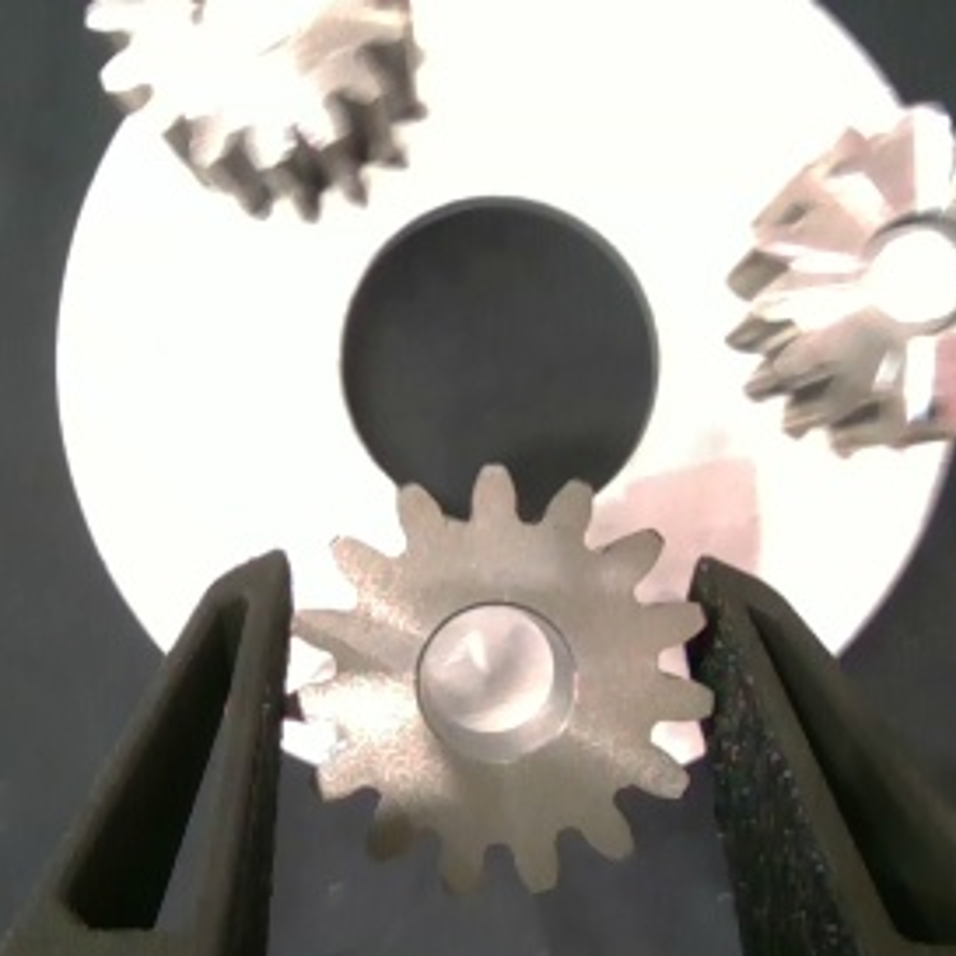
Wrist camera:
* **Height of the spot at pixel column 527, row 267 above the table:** 0.0 centimetres
